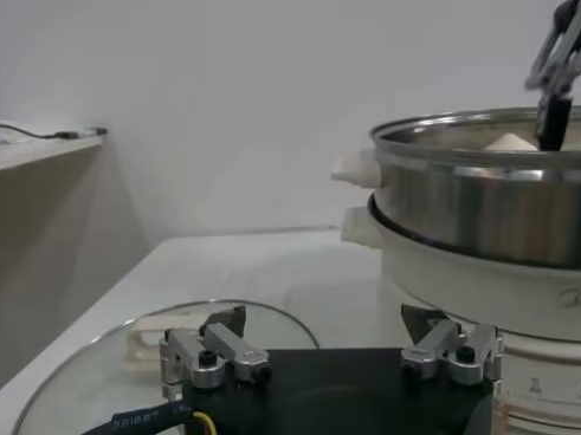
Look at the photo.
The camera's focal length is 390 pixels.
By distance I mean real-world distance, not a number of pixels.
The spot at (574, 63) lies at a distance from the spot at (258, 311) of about 0.406 metres.
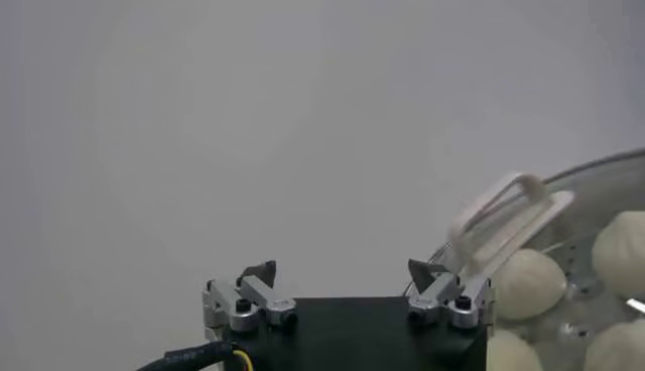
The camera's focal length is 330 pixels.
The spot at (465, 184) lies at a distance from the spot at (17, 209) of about 0.804 metres.
